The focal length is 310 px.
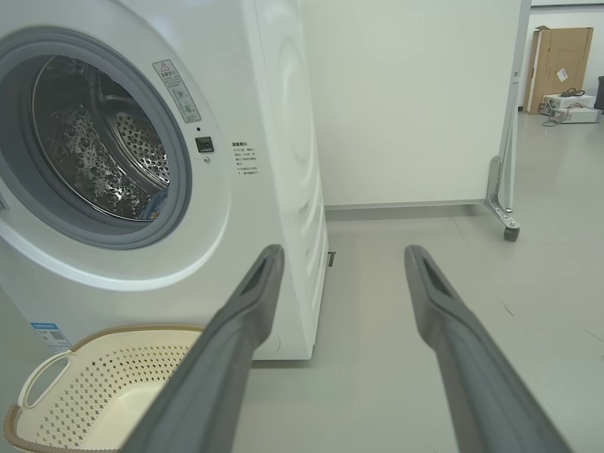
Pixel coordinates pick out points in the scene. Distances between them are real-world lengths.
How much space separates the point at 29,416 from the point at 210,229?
378mm

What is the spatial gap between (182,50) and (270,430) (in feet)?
1.848

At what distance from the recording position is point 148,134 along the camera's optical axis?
75.6 centimetres

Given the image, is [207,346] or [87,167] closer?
[207,346]

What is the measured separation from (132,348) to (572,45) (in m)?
3.704

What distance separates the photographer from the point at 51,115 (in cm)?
58.3

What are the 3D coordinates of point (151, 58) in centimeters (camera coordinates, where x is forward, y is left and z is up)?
(39.7, 17.8, 20.0)

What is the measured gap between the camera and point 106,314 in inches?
23.18

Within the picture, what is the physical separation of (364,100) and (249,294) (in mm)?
962

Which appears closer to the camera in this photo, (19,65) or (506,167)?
(19,65)

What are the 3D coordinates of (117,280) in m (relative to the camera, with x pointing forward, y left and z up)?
(0.562, 0.320, -0.096)

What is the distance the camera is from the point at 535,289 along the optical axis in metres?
0.685

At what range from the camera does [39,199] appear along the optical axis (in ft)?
1.761

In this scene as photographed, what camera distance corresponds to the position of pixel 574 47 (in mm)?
2471

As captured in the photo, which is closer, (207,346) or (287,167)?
(207,346)

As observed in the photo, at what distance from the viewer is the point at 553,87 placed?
2631 millimetres

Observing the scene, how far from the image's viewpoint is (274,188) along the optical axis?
1.418 feet
